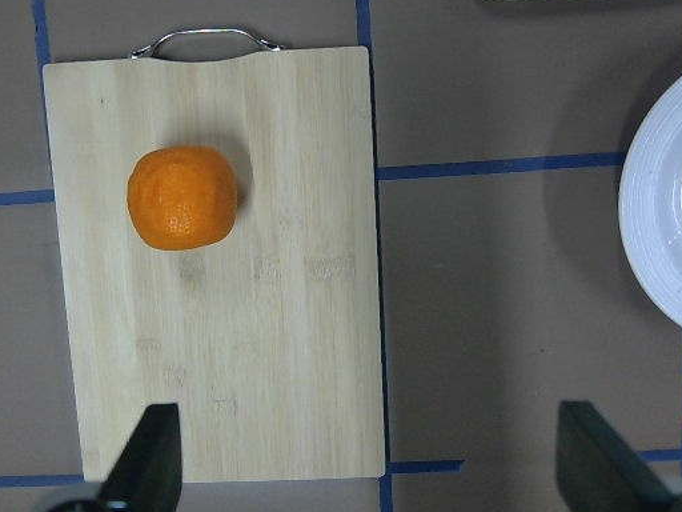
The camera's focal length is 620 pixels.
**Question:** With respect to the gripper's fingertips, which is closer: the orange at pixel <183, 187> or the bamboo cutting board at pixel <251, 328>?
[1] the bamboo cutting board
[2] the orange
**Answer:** [2]

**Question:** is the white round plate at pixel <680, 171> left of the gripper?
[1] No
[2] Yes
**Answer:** [1]

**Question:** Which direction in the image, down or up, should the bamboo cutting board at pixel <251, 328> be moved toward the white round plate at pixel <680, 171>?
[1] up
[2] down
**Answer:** [1]

